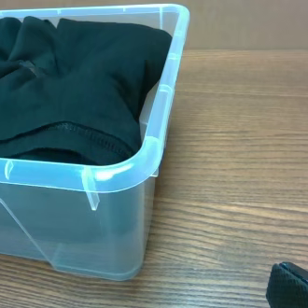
1. State the lateral offset of the black garment seen at [33, 85] with respect to the gripper tips. I need it in m. A rough figure will do. Use a full sentence.
The lateral shift required before the jaws line up with the black garment seen at [33, 85] is 0.06 metres to the left.
2. I want to point straight at the black garment seen at [33, 85]. In my camera view, up or down? Use a full sentence.
To point straight at the black garment seen at [33, 85], the robot's hand shifts in its camera picture up.
3. how far ahead of the gripper tips is the black garment seen at [33, 85] along its axis
I need it in m. A rough figure will do. Use a full sentence.
The fingertips would come level with the black garment seen at [33, 85] after a forward move of 0.13 metres.
